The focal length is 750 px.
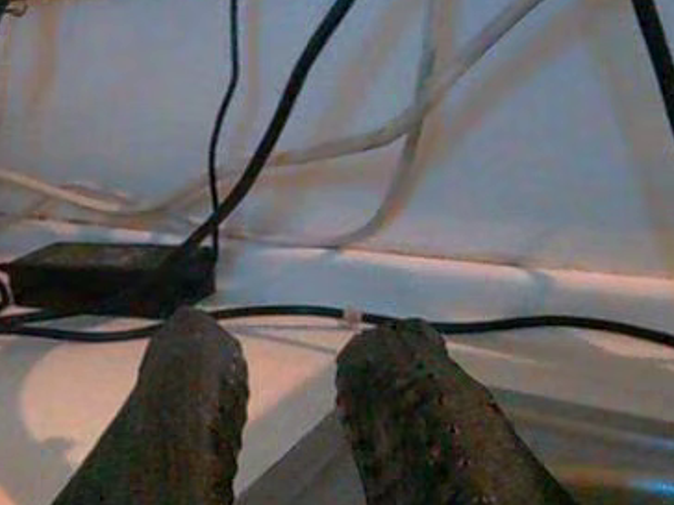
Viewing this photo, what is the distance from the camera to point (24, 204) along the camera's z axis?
53.0cm

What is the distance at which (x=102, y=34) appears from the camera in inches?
17.55

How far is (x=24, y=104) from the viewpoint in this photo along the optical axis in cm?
50.3

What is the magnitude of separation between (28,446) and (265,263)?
17.8 cm

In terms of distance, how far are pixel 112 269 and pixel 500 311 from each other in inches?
8.89

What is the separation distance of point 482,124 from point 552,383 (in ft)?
0.395

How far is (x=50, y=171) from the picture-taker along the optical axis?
0.511 metres

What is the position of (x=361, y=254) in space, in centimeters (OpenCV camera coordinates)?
(1.2, 0.1, 41.1)

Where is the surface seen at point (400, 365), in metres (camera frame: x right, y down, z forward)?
(0.007, 0.014, 0.090)

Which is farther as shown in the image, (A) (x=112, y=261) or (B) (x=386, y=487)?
(A) (x=112, y=261)

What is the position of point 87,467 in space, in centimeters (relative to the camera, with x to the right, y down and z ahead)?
(-2.4, 2.1, 6.8)

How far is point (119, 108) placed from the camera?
1.498ft

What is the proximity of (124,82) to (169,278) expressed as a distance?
124mm

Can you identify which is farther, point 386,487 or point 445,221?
point 445,221

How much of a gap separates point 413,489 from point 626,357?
11.94 inches

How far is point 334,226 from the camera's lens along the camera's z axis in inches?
16.42

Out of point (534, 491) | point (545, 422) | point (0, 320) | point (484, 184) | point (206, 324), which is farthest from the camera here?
point (0, 320)

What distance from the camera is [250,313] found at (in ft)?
1.355

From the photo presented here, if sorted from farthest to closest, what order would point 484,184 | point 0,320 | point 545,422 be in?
point 0,320
point 484,184
point 545,422

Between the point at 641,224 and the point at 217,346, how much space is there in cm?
29.1

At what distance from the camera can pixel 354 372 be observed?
0.321 feet

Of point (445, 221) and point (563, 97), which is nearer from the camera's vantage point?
point (563, 97)

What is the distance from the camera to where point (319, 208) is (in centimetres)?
41.6
